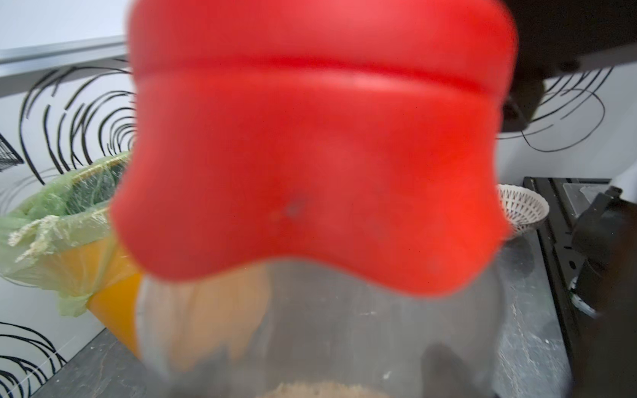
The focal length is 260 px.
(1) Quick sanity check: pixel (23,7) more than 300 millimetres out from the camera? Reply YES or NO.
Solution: YES.
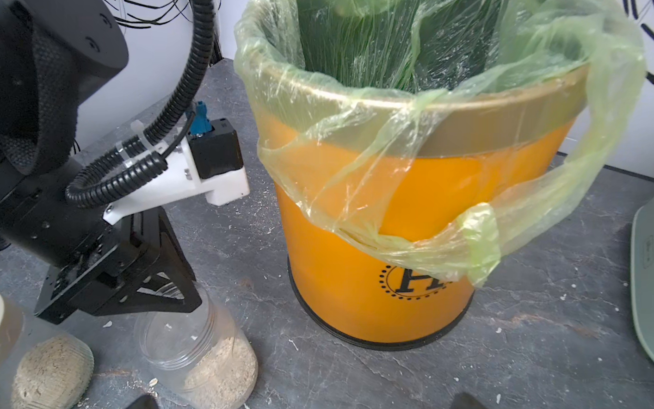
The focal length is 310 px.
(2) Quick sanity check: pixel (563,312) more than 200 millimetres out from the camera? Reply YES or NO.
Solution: YES.
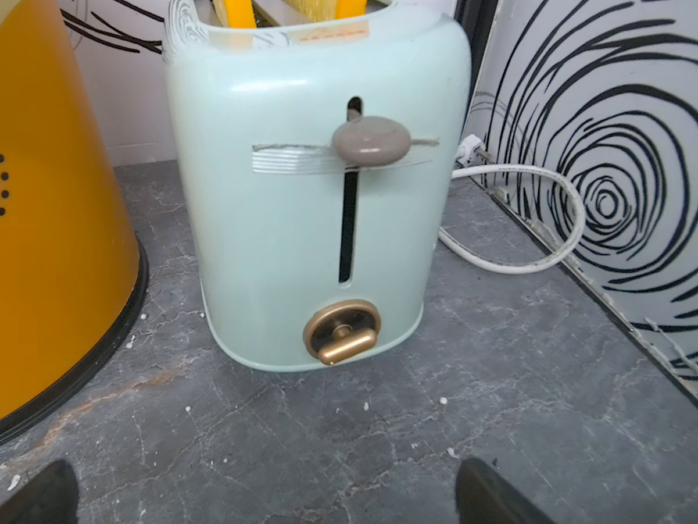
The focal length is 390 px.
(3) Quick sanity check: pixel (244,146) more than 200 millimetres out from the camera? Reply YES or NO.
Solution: NO.
